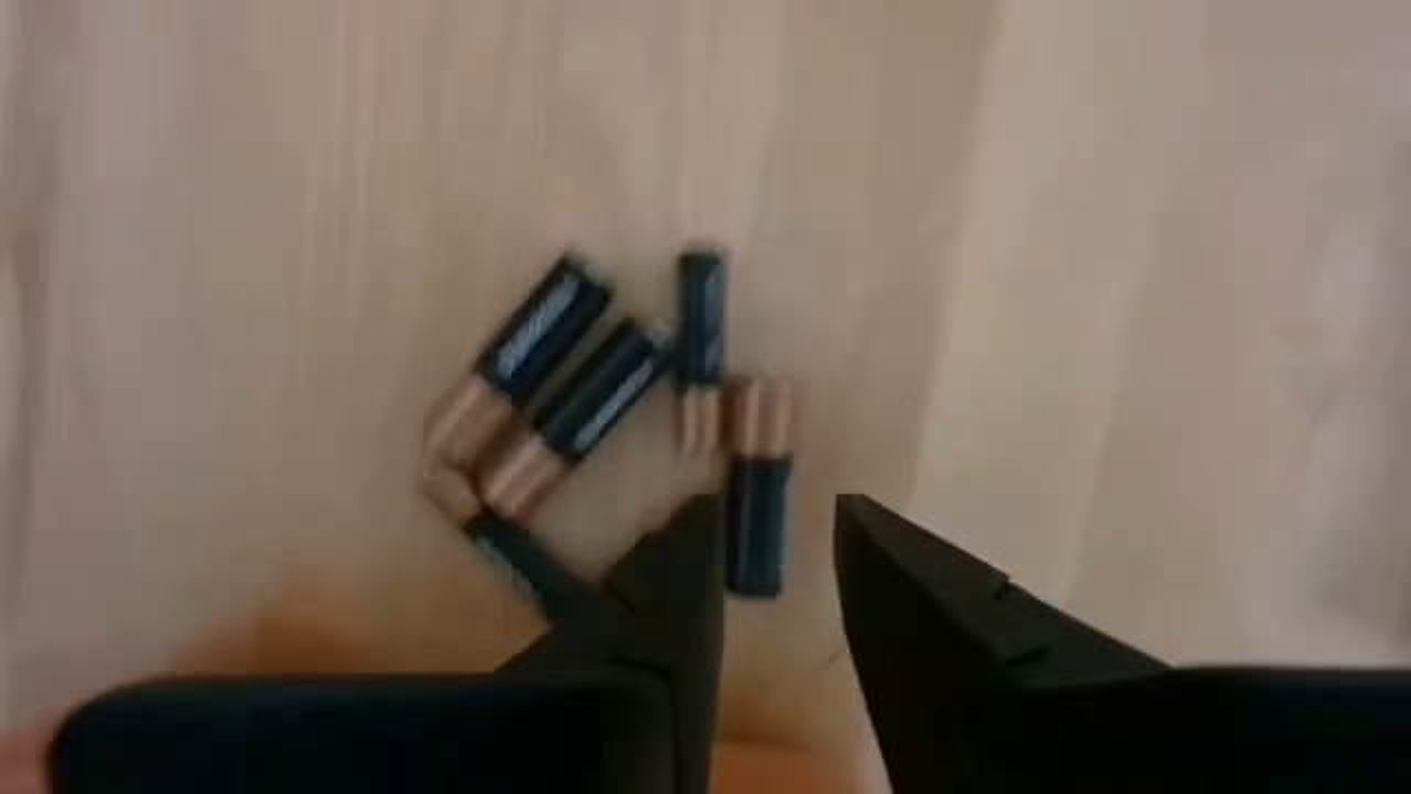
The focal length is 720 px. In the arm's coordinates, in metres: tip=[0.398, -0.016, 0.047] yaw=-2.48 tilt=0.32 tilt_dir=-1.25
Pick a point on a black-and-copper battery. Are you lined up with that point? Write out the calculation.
Black-and-copper battery: at (761, 400)
Going straight down, the gripper lands at: (735, 475)
Gap right in the image: about 0.006 m
Gap up in the image: about 0.016 m
Image right, in the arm's axes = (cos(yaw), sin(yaw)) = (cos(-2.48), sin(-2.48)) = (-0.789, -0.614)
Image up, in the arm's axes = (-sin(yaw), cos(yaw)) = (0.614, -0.789)
Move = gap right * image right + gap up * image up = 0.006 * (-0.789, -0.614) + 0.016 * (0.614, -0.789) = (0.005, -0.016) m
New position = tip + move = (0.398, -0.016) + (0.005, -0.016) = (0.403, -0.032) m
Length of the move = sqrt(0.005^2 + (-0.016)^2) = 0.017 m
Lined up (within 0.02 m)? 0.017 < 0.02, so yes
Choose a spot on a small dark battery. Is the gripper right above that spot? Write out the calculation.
Small dark battery: at (565, 305)
Going straight down, the gripper lands at: (735, 475)
Gap right in the image: about -0.035 m
Gap up in the image: about 0.035 m
Image right, in the arm's axes = (cos(yaw), sin(yaw)) = (cos(-2.48), sin(-2.48)) = (-0.789, -0.614)
Image up, in the arm's axes = (-sin(yaw), cos(yaw)) = (0.614, -0.789)
Move = gap right * image right + gap up * image up = -0.035 * (-0.789, -0.614) + 0.035 * (0.614, -0.789) = (0.049, -0.006) m
New position = tip + move = (0.398, -0.016) + (0.049, -0.006) = (0.447, -0.022) m
Length of the move = sqrt(0.049^2 + (-0.006)^2) = 0.049 m
Lined up (within 0.02 m)? 0.049 >= 0.02, so no
